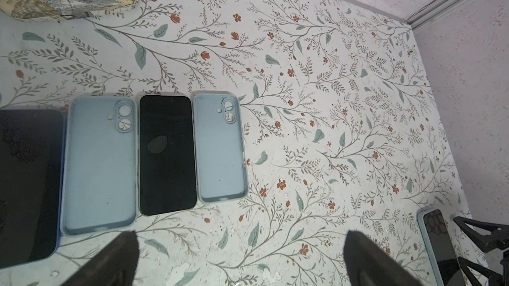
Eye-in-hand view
When listing objects in order starting from the image's right edge, does the dark phone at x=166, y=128 come before or after the gripper? after
With the camera turning leftward, would whatever is at the centre of the current view leave the shot earlier or later than the dark phone? earlier
